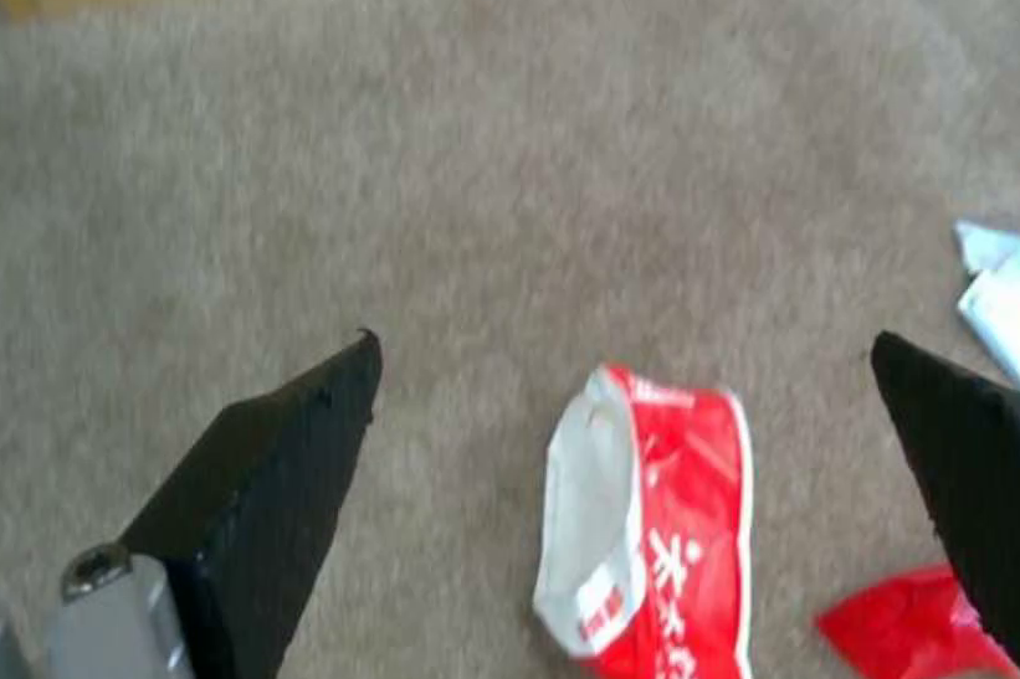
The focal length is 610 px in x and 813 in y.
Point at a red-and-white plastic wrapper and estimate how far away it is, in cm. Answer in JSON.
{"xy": [644, 567], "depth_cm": 24.8}
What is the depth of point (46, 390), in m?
0.295
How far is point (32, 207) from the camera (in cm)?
33.0
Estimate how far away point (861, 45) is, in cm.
53.7
